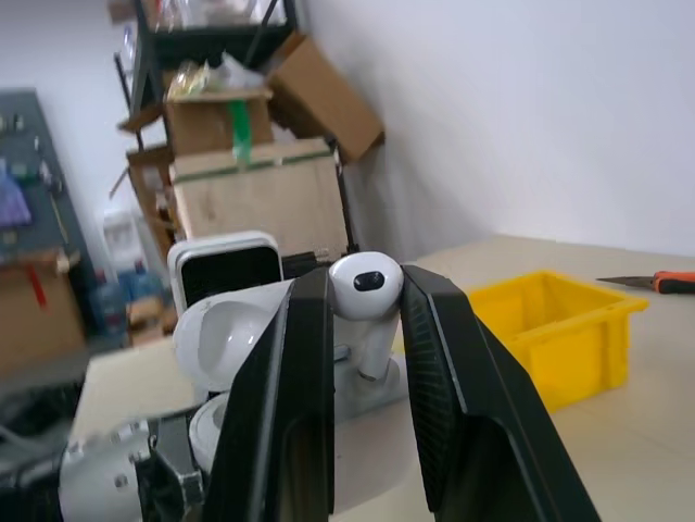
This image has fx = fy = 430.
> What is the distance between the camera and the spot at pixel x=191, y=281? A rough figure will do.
about 7 in
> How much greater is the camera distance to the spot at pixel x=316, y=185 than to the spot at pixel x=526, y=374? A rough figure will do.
about 38 in
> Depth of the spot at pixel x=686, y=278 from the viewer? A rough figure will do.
about 21 in
